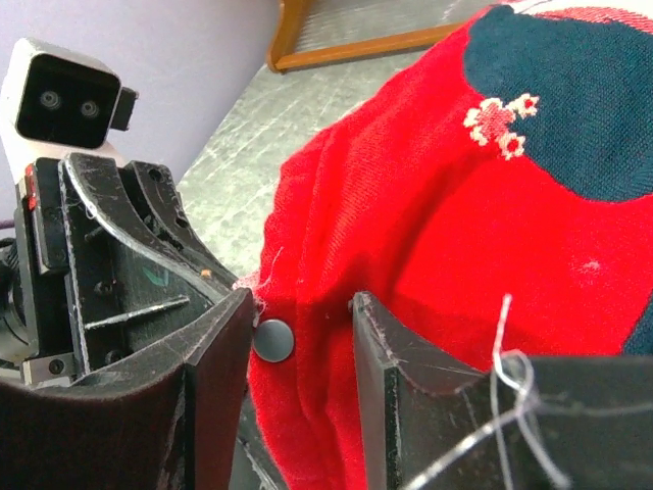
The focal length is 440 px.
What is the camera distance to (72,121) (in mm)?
212

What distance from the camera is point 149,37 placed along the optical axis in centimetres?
61.9

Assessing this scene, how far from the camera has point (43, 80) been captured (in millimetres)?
195

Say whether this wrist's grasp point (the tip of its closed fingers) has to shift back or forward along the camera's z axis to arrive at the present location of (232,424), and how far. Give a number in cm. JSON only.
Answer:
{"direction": "back", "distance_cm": 3.7}

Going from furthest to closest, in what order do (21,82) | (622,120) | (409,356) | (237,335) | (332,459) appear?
(21,82) > (332,459) > (622,120) > (237,335) > (409,356)

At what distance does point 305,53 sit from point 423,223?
56.9cm

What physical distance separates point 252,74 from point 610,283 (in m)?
0.715

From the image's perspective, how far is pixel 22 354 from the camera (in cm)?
24.5

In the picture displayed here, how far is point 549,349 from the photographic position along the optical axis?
0.446 feet

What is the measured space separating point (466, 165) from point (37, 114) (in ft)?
0.623

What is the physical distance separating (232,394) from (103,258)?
0.373 feet

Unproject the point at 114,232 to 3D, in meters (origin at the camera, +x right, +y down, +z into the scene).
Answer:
(-0.086, -0.005, 0.177)

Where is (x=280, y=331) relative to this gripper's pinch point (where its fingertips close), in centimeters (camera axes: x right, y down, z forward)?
(-0.9, 1.2, 0.4)

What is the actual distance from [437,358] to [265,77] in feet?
2.306

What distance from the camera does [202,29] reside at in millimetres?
661

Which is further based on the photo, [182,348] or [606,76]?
[606,76]

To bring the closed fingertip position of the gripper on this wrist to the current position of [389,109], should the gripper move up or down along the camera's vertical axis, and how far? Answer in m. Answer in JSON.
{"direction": "up", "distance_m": 0.070}

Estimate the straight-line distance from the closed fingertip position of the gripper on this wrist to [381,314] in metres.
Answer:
0.040

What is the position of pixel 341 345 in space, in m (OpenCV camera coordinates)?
(0.005, 0.035, 0.156)

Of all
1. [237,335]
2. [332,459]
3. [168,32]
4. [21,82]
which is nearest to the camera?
[237,335]

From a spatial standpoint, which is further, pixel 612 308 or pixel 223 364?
pixel 612 308

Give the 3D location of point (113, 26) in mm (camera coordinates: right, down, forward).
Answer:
(-286, -294, 585)

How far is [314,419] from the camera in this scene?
0.157 m

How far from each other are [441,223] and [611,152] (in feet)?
0.188

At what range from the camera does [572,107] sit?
0.147 metres

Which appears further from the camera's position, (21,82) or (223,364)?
(21,82)

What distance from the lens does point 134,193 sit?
20.9 cm
